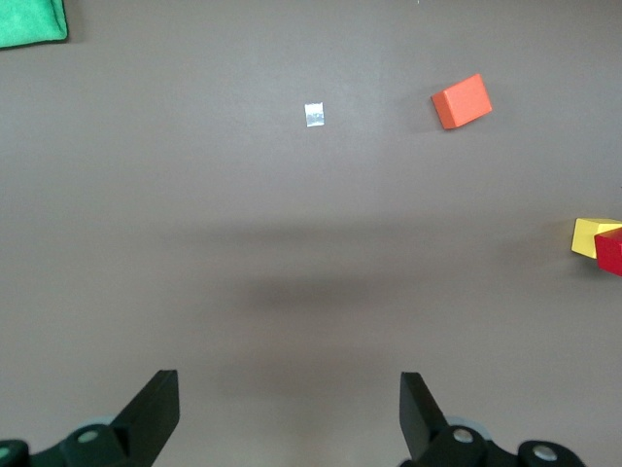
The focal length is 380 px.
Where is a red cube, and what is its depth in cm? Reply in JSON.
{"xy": [607, 242], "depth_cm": 48.5}
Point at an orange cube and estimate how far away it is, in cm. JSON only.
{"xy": [463, 102], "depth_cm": 47.2}
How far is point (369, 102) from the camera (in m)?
0.51
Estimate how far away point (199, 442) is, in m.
0.63
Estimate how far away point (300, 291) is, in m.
0.57
